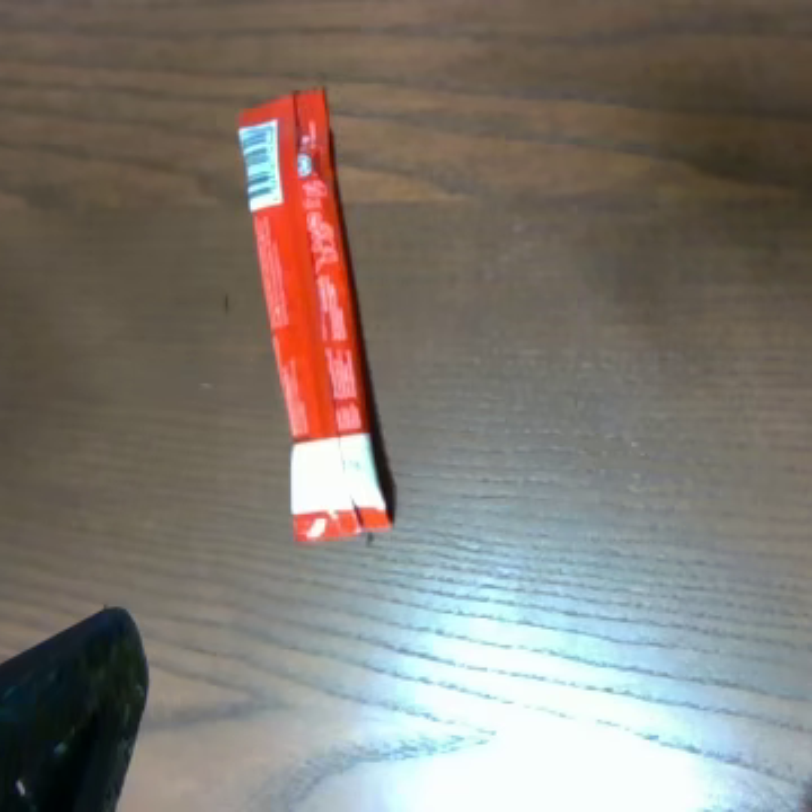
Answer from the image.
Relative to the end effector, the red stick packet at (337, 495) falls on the left.
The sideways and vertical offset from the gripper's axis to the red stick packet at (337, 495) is 57 millimeters left and 63 millimeters down.
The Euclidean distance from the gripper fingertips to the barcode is 227 millimeters.
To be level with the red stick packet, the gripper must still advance 145 millimeters.
